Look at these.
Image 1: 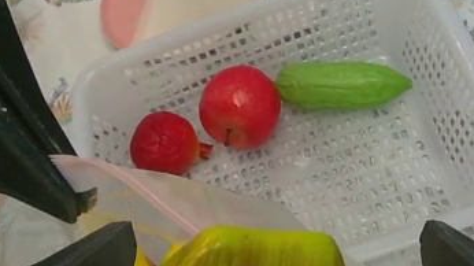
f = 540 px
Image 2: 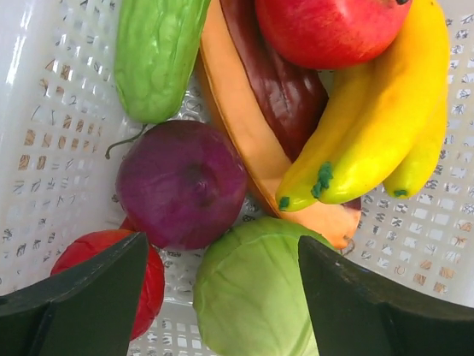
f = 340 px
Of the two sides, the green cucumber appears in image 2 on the left.
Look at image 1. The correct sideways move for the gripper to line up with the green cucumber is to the right.
